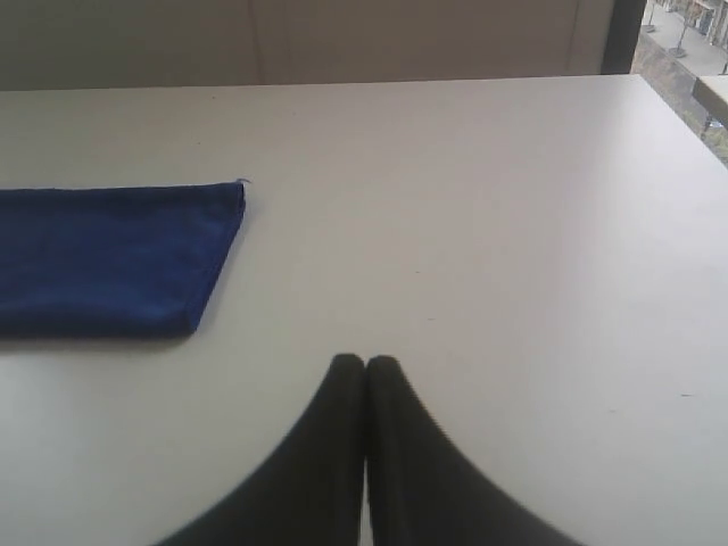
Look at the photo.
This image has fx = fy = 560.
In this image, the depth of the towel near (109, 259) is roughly 41.6 cm.
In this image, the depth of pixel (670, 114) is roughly 59.1 cm.
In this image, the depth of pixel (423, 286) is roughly 39.0 cm.
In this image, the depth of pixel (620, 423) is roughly 29.1 cm.
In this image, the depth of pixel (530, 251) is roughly 41.5 cm.
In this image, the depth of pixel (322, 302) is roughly 38.3 cm.
